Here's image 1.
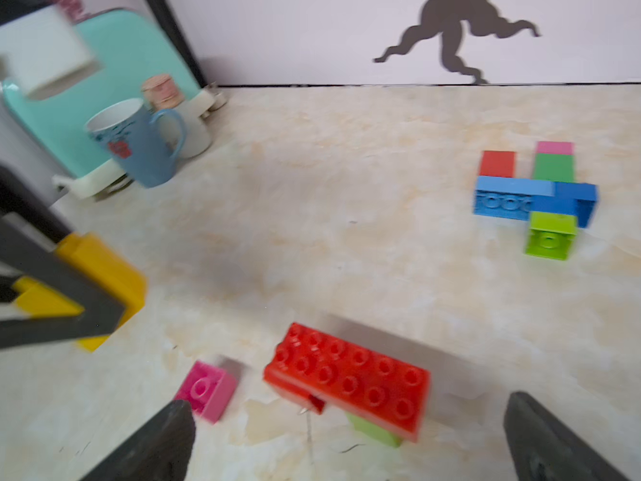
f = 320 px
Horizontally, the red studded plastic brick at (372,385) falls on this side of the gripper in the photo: right
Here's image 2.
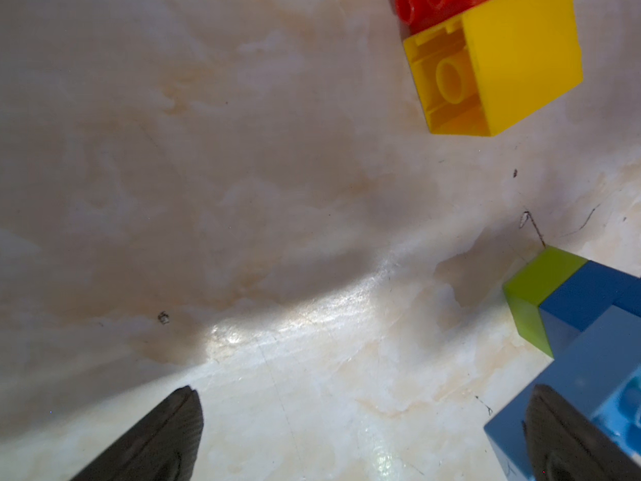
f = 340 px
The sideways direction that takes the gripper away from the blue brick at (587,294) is left.
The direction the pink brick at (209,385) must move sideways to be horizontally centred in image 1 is right.
